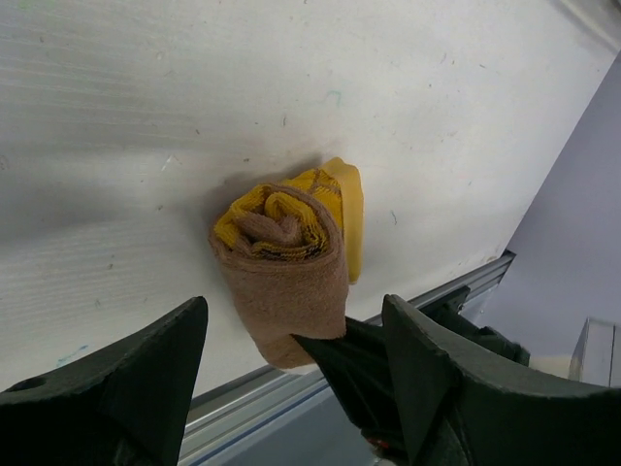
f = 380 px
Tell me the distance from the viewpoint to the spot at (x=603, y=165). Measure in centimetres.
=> It's 61.9 cm away.
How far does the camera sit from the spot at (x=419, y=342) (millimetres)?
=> About 99 mm.
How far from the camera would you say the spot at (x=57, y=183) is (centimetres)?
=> It's about 14.4 cm away.
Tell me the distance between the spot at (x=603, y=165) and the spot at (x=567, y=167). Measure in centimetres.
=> ~5.1 cm
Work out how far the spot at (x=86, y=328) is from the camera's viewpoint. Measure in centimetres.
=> I'd estimate 18.6 cm.
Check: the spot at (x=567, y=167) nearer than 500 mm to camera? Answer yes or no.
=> no
